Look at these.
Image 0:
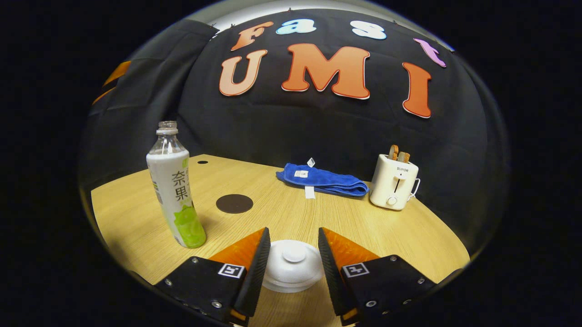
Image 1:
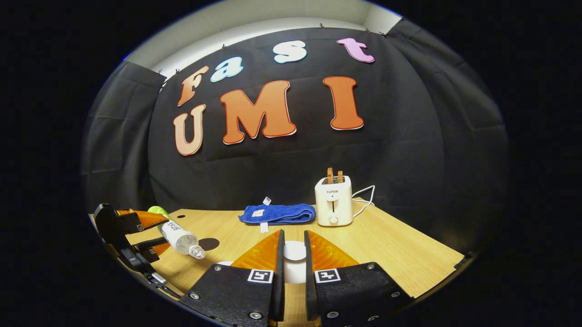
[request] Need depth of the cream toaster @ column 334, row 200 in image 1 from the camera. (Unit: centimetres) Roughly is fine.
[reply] It's about 39 centimeters away.
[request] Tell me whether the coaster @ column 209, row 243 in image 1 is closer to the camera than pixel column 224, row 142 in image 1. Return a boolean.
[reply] true
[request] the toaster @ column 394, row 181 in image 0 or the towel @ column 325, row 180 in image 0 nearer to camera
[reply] Pretty sure it's the toaster.
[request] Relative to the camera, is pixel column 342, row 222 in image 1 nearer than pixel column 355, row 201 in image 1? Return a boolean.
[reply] true
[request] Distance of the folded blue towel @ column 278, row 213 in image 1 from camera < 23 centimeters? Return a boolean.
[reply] false
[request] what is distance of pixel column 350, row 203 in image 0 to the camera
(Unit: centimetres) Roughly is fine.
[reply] It's 36 centimeters away.
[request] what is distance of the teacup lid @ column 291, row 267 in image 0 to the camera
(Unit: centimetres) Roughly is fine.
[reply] It's 10 centimeters away.
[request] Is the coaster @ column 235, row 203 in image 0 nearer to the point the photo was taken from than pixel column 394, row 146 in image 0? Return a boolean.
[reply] true
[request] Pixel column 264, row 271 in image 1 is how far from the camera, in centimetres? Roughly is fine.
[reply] The camera is 7 centimeters from pixel column 264, row 271 in image 1.
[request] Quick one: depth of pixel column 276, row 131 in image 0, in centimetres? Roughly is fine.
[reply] Its depth is about 58 centimeters.
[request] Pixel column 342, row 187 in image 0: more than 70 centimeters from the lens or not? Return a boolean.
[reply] false
